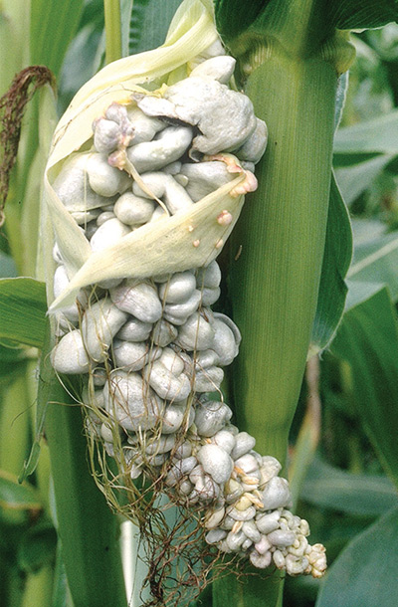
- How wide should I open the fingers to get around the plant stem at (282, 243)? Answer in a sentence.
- For the plant stem at (282, 243), the width is 1.4 inches.
